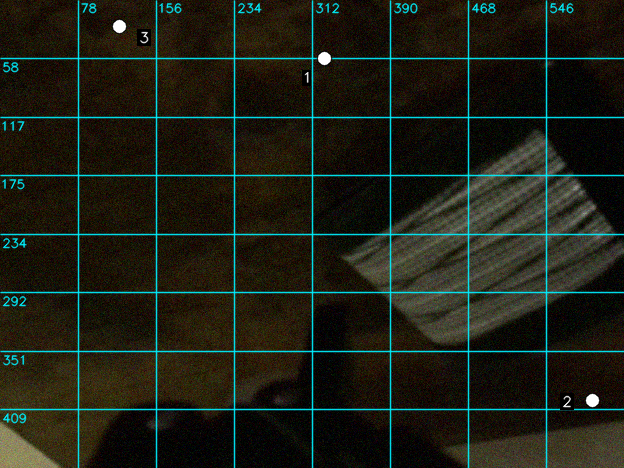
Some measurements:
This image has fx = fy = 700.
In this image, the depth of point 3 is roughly 0.256 metres.
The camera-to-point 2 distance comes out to 0.321 metres.
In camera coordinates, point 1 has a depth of 0.243 metres.
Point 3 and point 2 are 0.260 metres apart.
